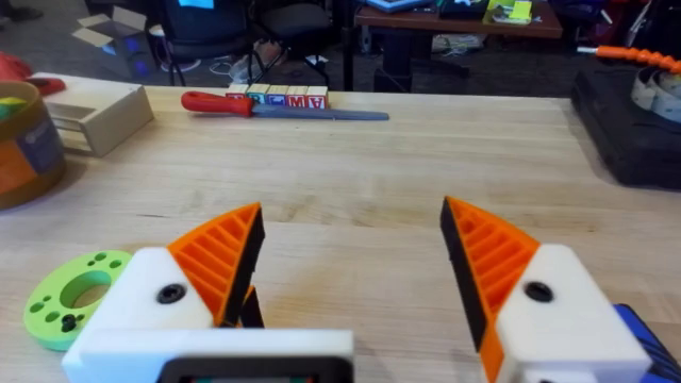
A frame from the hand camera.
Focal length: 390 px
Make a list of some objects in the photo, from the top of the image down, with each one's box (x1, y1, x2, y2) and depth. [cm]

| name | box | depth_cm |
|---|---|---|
| black office chair | [157, 0, 265, 86] | 202.0 |
| black office chair | [252, 0, 331, 86] | 236.6 |
| wooden desk | [355, 1, 562, 91] | 139.2 |
| open cardboard box | [72, 6, 155, 79] | 283.3 |
| black plastic case | [571, 69, 681, 189] | 42.3 |
| open cardboard box | [33, 72, 153, 157] | 48.4 |
| brown round container | [0, 81, 66, 210] | 41.9 |
| wooden desk | [0, 87, 681, 383] | 39.0 |
| file with red handle | [181, 91, 389, 120] | 57.7 |
| green plastic ring | [23, 250, 132, 351] | 30.5 |

